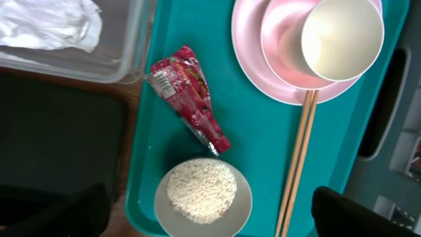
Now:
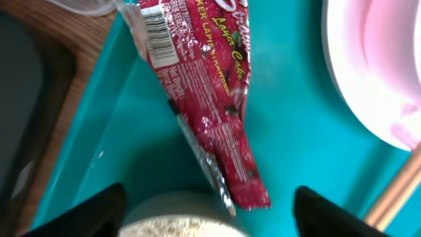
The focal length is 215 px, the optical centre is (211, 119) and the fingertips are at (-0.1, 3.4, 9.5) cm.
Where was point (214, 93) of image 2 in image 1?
[195, 103]
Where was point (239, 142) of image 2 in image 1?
[212, 122]
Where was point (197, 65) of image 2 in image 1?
[184, 92]
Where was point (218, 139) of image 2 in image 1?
[202, 123]
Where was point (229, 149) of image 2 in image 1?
[208, 126]
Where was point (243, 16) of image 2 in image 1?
[197, 66]
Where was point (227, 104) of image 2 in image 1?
[203, 106]
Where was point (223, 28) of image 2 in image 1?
[191, 72]
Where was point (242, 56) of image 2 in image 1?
[203, 82]
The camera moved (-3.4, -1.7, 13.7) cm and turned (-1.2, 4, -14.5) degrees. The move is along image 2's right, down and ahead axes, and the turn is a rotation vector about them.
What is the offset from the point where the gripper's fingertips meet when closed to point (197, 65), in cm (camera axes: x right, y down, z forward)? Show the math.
Match in image 1: (184, 92)
Lens distortion: small, but the point shifts too little to triangulate reliably
Depth ≈ 10.6 cm
Right of the camera = (x - centre x) × depth / focal length = (197 - 211) × 10.6 / 215 = -0.7 cm
Down from the camera = (y - centre y) × depth / focal length = (65 - 119) × 10.6 / 215 = -2.7 cm
Offset = (right, down, depth) - fingertips = (-0.7, -2.7, 10.6) - (-0.1, 3.4, 9.5) = (-0.6, -6.1, 1.1) cm
Between the fingers? no
